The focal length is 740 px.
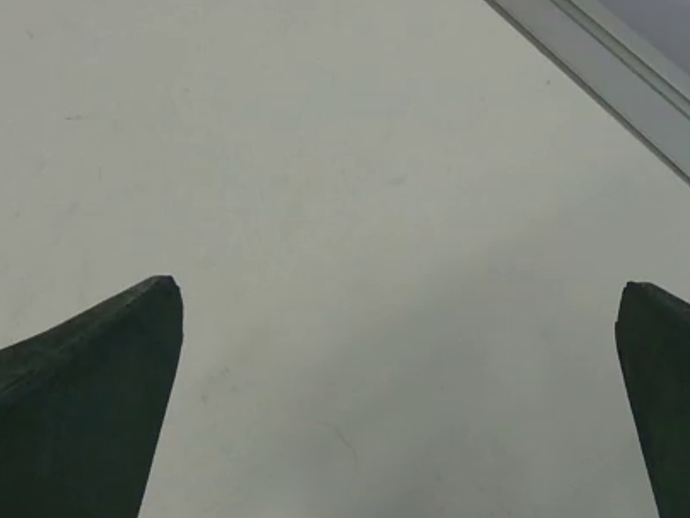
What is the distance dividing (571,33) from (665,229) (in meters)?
0.117

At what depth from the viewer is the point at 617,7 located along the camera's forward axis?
1.164 ft

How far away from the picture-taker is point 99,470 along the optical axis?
0.115 m

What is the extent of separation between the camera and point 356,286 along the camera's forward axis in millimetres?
262

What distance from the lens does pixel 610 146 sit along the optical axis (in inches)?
10.98

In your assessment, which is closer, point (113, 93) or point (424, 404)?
point (424, 404)

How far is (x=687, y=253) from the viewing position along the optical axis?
9.91 inches

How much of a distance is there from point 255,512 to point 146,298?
4.60 inches

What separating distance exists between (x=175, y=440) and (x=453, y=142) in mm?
147

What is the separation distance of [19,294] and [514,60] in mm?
214

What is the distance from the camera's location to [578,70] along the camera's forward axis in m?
0.312

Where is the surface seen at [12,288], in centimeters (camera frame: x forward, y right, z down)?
(27.9, -11.8, 1.0)

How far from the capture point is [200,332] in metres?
0.261

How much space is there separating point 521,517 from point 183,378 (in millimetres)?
115

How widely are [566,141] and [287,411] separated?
0.146m

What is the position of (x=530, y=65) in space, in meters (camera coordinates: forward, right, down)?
(0.306, 0.079, -0.082)

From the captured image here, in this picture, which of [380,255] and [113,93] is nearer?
[380,255]

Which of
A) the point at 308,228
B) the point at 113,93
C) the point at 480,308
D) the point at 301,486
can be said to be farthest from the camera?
the point at 113,93

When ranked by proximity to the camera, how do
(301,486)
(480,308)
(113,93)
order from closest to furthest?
1. (301,486)
2. (480,308)
3. (113,93)

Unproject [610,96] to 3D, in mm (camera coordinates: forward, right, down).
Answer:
(302, 113, -69)

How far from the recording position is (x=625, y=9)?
35.1cm

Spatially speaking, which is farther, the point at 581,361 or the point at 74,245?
the point at 74,245

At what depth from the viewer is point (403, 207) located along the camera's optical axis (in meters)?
0.277
